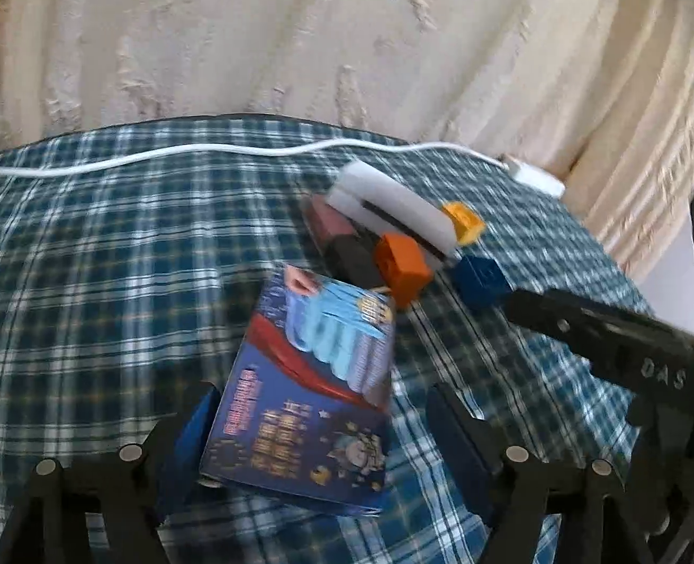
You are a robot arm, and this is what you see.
(1) Locate the plaid tablecloth and estimate the distance from the camera (inches).
Solution: (62, 290), 5 inches
(2) So how far is the point at (571, 233) from the point at (439, 248)? Roughly is fine.
Solution: About 15 inches
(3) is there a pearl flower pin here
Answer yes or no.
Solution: No
